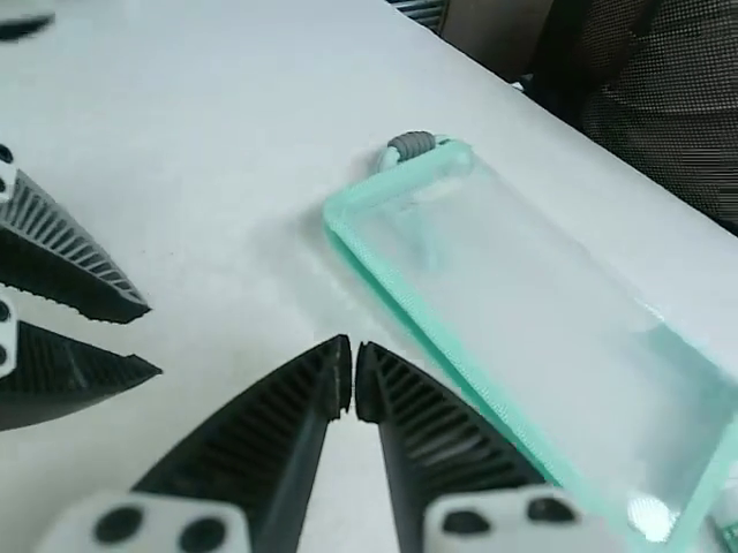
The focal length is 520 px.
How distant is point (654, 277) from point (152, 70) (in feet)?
1.135

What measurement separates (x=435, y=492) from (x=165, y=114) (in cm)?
29.3

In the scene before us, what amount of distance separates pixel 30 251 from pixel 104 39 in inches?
9.05

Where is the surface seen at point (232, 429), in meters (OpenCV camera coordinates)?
(-0.028, 0.029, 0.100)

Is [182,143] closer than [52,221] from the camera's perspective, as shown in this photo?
No

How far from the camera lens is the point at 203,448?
0.309 feet

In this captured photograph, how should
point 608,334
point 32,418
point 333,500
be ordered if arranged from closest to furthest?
point 32,418 < point 333,500 < point 608,334

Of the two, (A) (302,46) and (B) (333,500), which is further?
(A) (302,46)

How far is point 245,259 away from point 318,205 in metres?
0.059

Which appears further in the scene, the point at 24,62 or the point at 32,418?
the point at 24,62

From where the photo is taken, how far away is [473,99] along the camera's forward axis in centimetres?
41.7

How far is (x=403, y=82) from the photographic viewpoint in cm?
40.2

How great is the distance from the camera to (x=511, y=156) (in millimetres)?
381

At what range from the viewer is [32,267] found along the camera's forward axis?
176 mm

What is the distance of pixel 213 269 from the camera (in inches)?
10.01

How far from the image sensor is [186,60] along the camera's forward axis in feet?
1.123

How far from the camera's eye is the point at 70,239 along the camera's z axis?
0.178m

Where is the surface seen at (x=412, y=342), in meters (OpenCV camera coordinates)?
(0.017, 0.033, 0.261)

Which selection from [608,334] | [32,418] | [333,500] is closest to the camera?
[32,418]

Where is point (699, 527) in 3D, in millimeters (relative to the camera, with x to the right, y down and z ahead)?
(149, 116, 241)

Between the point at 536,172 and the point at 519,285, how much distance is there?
0.118 meters

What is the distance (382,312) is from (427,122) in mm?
173

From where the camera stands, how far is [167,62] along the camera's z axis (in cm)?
33.5
